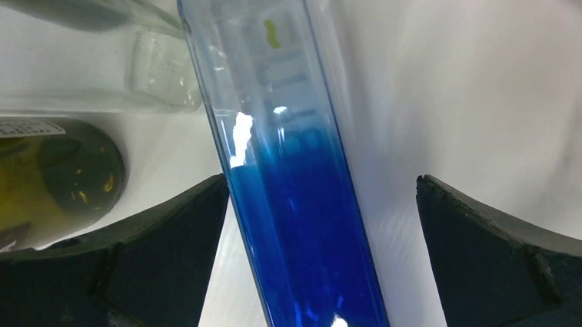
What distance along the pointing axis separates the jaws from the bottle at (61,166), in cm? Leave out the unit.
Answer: 1.7
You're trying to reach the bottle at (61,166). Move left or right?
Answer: left
